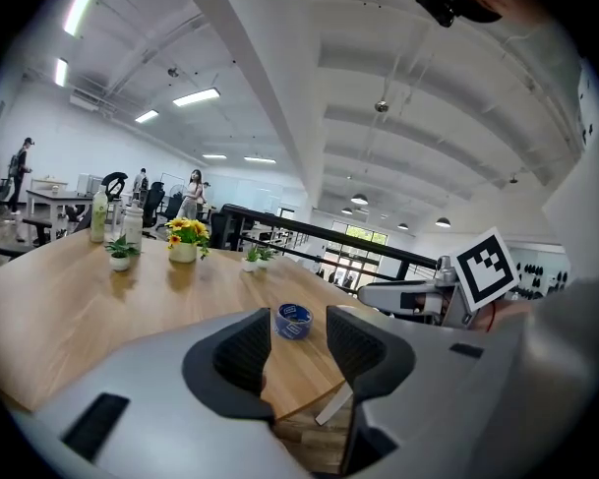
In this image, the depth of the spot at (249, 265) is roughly 0.6 m.
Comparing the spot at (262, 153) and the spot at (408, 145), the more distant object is the spot at (262, 153).
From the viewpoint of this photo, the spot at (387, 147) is 3.3 m away.
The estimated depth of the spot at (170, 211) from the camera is 3.1 m.
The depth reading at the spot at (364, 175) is 4.8 m.
